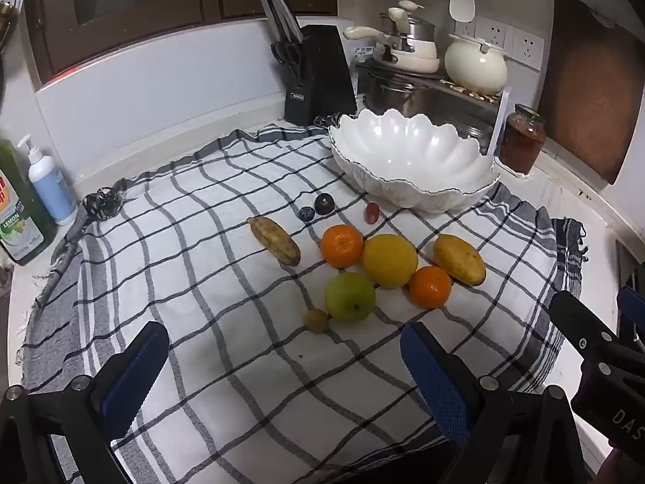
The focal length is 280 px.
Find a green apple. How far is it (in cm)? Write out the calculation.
Pixel: (350, 297)
Edges: (348, 321), (351, 272)
Apparent size = sqrt((351 - 348)^2 + (321 - 272)^2) = 49 px
Actual size ≈ 4.6 cm
Distance = focal length * actual size / apparent size = 280 * 4.6 / 49 = 26.3 cm
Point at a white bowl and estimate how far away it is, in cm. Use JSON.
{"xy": [413, 163], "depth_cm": 47.3}
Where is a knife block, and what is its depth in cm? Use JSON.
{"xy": [324, 91], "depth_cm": 54.6}
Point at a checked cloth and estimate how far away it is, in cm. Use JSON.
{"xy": [258, 408], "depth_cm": 21.4}
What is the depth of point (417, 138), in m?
0.487
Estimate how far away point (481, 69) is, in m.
0.409
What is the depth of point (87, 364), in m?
0.236
